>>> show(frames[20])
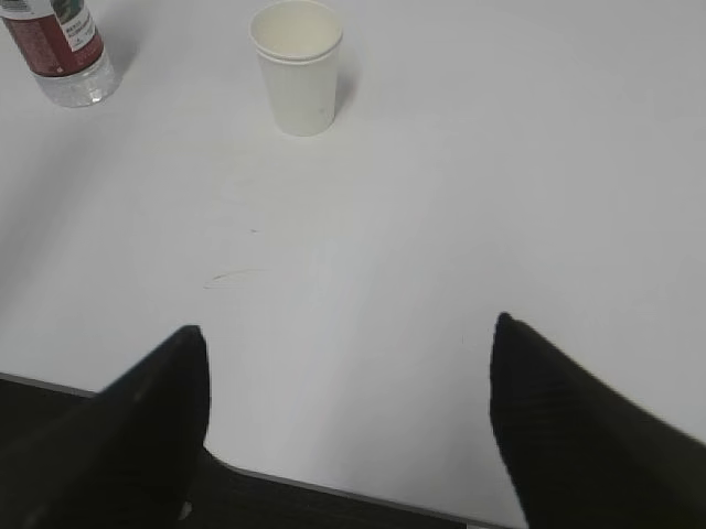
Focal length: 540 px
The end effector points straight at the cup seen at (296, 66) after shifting 3.4 cm to the left and 2.7 cm up.
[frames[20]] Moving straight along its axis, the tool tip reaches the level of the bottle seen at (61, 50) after 37.3 cm.
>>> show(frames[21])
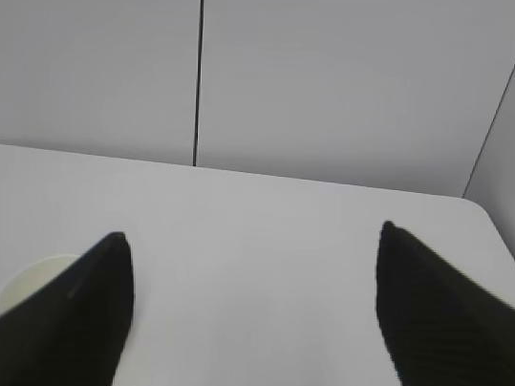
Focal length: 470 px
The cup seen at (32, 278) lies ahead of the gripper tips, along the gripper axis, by 16.4 cm.
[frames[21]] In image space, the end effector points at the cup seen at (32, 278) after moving down.
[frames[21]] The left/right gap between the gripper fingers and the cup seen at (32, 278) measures 14.8 cm to the left.
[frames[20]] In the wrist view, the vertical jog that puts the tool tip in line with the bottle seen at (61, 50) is 3.4 cm up.
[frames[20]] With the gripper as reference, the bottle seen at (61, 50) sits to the left.
